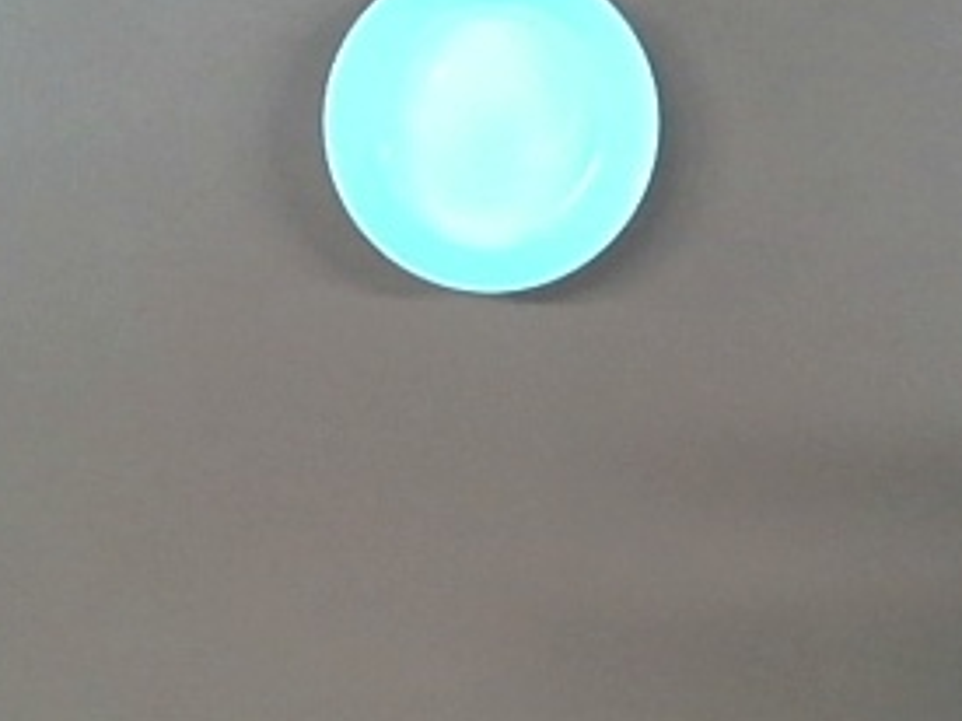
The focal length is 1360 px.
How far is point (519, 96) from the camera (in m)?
0.52
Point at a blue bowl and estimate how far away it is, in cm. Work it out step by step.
Pixel: (491, 124)
Opposite edges: (323, 124), (659, 124)
Size in pixels = 659 − 323 = 336 px
Actual size ≈ 12.4 cm
Distance = focal length × actual size / size in pixels = 1360 × 12.4 / 336 = 50.2 cm
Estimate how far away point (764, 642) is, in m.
0.56
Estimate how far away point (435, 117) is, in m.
0.52
